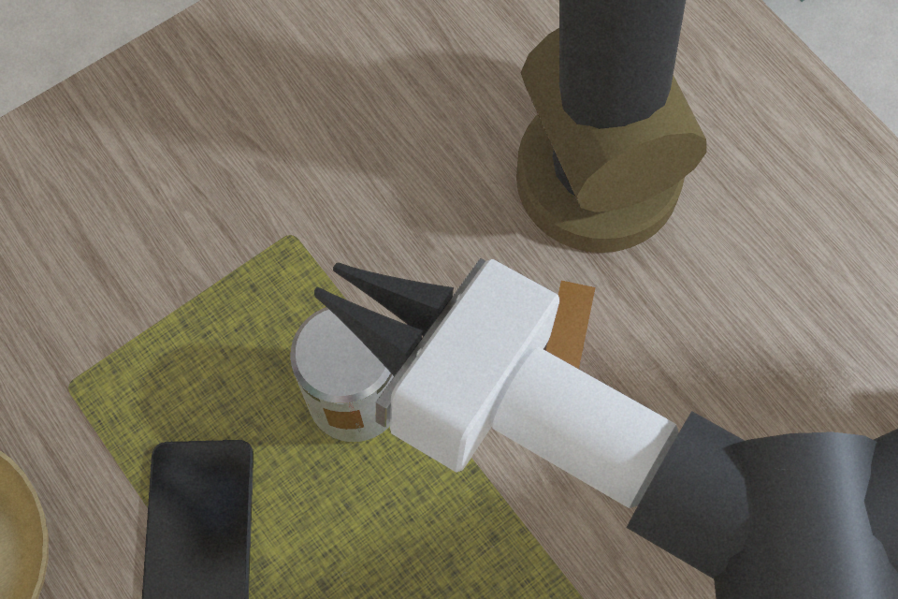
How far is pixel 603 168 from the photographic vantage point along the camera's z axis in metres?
0.875

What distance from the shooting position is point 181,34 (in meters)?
1.090

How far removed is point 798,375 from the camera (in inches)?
37.99

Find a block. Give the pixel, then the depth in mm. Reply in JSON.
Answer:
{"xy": [571, 322], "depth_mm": 942}

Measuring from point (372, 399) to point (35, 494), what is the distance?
9.97 inches

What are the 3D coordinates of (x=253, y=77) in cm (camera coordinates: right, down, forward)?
(-17.1, -19.4, 107.3)

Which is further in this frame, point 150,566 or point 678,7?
point 150,566

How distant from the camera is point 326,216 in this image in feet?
3.352

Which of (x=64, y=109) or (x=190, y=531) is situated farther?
(x=64, y=109)

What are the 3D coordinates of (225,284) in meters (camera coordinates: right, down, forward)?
(-0.182, -0.013, 1.000)

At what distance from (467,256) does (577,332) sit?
12.3cm

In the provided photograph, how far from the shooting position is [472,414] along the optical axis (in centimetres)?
53.3

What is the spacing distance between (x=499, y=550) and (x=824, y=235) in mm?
374

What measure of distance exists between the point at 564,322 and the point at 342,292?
0.184 m

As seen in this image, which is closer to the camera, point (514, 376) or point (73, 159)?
point (514, 376)

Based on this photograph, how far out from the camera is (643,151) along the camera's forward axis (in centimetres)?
87.2

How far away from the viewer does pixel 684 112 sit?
883 mm

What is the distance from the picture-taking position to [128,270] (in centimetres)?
100.6
